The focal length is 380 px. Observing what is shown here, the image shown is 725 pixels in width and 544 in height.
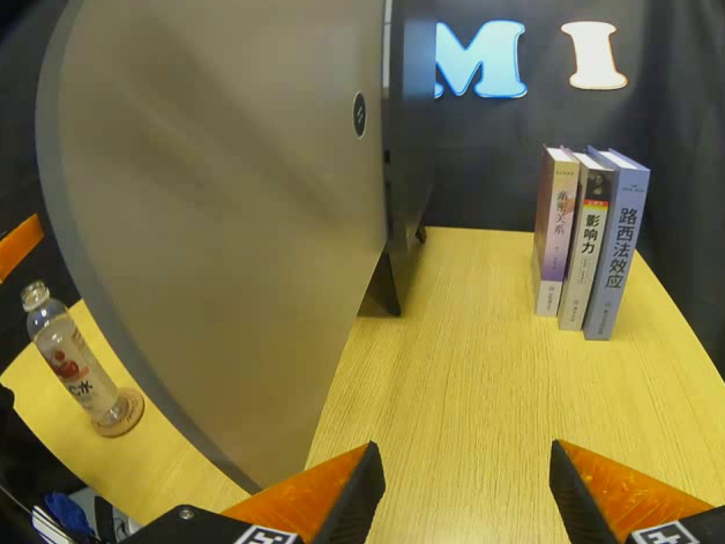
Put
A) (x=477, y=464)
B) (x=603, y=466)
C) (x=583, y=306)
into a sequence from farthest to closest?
(x=583, y=306) > (x=477, y=464) > (x=603, y=466)

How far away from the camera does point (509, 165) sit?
0.802 metres

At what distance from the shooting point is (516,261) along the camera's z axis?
0.583 metres

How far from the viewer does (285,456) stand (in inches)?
7.63

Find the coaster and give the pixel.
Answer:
(134, 405)

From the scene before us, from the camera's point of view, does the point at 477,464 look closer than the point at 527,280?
Yes

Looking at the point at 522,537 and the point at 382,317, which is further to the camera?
the point at 382,317

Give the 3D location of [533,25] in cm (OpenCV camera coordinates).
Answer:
(40.1, -78.6, 72.8)

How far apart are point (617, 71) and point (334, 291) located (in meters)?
1.006

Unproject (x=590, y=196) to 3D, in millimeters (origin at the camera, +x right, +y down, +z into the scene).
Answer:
(231, -93, 325)

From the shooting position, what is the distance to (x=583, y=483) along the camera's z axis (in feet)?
0.284

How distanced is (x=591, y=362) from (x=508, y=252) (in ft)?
0.987

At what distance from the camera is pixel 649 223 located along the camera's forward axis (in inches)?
28.86

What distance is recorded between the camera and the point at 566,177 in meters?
0.349

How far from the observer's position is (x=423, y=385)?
38.6 centimetres

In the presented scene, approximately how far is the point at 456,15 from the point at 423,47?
0.580m

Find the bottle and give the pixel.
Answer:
(70,364)

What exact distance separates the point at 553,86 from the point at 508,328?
745 mm

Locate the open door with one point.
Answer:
(232,194)

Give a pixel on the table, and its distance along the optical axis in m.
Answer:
(486, 380), 0.375 m

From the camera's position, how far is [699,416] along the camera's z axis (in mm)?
243
